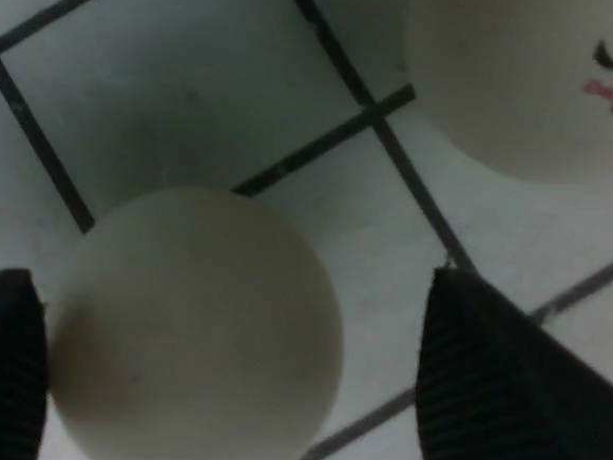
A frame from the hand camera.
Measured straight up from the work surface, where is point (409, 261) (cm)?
~0.0 cm

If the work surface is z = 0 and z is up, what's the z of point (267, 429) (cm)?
~3.2 cm

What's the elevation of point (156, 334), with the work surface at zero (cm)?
~3.6 cm

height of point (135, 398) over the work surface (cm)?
~3.5 cm

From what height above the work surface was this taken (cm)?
~14.8 cm

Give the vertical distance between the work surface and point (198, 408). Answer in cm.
~3.5 cm

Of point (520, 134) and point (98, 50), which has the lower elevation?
point (98, 50)

